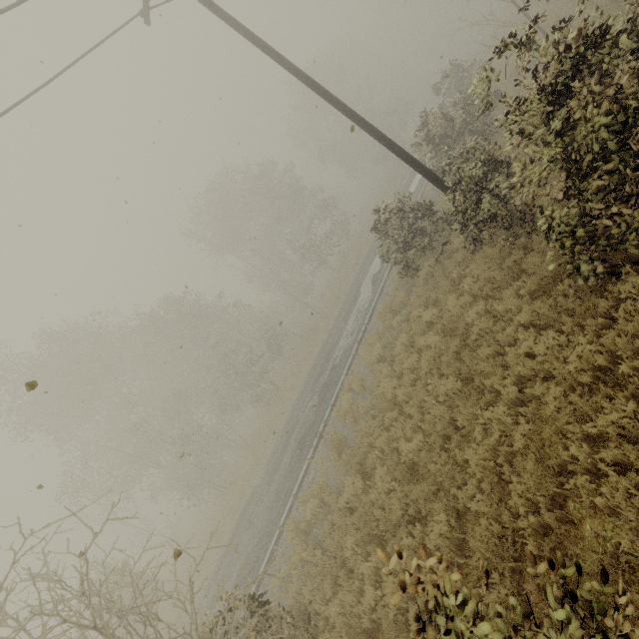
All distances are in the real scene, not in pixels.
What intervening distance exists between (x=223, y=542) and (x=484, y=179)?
70.2 ft

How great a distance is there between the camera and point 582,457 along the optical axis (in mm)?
4262

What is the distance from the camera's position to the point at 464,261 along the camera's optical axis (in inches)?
411

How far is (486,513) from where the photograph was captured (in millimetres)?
5000

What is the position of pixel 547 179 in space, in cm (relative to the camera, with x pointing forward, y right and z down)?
(877, 626, -385)

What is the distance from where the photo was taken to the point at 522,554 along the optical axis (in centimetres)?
438

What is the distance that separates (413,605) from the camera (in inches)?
218

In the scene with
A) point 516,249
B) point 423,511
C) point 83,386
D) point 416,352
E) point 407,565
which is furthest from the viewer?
point 83,386

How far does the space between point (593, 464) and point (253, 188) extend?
32776 millimetres

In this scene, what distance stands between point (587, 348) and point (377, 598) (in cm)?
545

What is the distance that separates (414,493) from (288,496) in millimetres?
7966

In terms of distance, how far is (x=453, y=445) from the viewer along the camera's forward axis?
6719 millimetres

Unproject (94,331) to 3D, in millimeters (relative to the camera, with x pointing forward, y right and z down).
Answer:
(23172, -16329, 905)

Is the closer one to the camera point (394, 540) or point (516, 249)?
point (394, 540)

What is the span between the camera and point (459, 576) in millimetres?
2842

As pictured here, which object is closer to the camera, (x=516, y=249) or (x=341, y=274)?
(x=516, y=249)

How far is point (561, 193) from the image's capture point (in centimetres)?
496

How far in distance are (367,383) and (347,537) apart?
5.19 metres

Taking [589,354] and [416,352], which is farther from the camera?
[416,352]

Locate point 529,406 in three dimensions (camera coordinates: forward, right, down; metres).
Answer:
(5.55, 3.65, 1.52)

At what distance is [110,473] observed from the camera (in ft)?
84.6

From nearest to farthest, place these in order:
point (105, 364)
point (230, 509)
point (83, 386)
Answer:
point (230, 509) → point (83, 386) → point (105, 364)

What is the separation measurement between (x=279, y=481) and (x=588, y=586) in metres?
13.2
